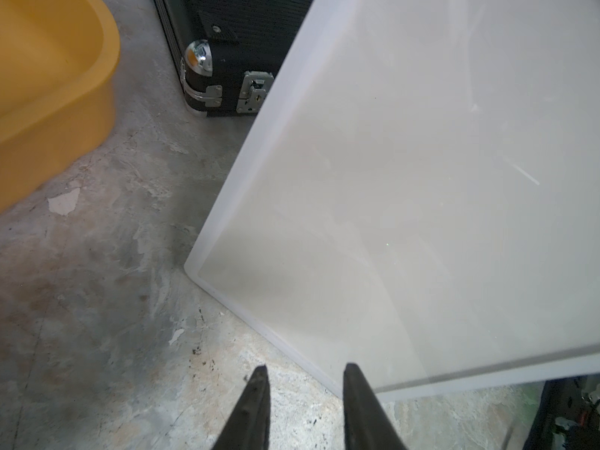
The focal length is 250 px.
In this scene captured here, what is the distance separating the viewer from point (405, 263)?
109 mm

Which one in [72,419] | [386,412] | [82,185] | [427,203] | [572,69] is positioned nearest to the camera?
[572,69]

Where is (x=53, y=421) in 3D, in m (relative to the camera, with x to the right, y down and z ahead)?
(-0.135, 0.101, 0.139)

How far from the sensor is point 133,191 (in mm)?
194

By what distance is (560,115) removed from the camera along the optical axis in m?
0.066

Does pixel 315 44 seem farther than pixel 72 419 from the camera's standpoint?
No

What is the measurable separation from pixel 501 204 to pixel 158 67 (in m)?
0.281

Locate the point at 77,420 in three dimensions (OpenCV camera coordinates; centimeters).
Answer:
(-12.5, 10.3, 14.3)

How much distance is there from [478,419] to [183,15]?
0.432 m

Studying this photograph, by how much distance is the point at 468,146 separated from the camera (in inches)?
3.09

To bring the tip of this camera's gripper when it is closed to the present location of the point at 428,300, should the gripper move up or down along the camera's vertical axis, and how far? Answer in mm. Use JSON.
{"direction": "up", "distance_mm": 19}

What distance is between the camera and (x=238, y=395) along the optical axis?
17.6 centimetres

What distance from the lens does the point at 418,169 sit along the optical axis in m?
0.088

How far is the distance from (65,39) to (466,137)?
266mm

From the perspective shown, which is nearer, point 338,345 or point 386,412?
point 338,345

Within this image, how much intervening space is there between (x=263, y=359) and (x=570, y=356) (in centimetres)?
17.0

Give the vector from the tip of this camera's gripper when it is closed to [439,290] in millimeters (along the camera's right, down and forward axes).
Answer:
(59, -25, 14)

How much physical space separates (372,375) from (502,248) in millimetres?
111

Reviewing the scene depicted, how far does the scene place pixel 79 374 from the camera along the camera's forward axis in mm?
149

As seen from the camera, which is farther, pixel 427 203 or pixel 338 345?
pixel 338 345

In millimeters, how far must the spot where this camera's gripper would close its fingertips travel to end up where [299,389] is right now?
119

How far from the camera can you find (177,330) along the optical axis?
17.5 centimetres

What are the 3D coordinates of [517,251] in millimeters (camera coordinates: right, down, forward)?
(77, 9, 88)

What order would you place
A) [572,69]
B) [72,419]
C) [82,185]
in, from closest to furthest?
[572,69], [72,419], [82,185]

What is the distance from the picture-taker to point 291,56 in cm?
8.5

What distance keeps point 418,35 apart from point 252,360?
0.645 feet

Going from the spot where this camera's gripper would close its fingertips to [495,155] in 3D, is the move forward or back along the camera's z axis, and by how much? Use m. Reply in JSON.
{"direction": "back", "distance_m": 0.018}
